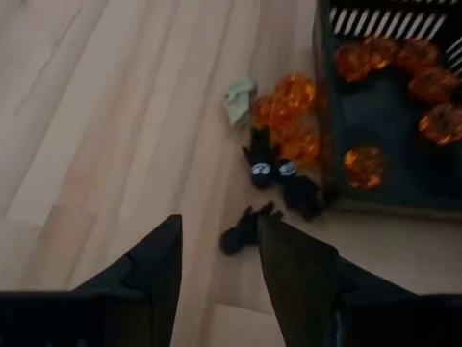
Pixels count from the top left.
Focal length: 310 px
Operator: For alignment with the orange trinket at (x=443, y=124), how should the TCP move across and up or down in its own frame in centimetres? Roughly is fine.
Robot: Right 13 cm / up 2 cm.
Operator: What distance along the pointing axis separates the jaws from the orange trinket at (x=443, y=124) in centimetres? Roughly is fine.
Robot: 9 cm.
